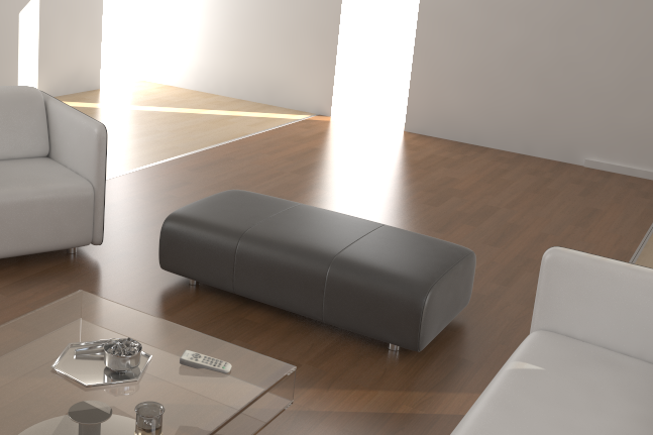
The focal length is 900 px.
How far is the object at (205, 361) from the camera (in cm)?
276.7
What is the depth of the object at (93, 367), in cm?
273.8
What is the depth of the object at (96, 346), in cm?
279.6
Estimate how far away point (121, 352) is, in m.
2.682
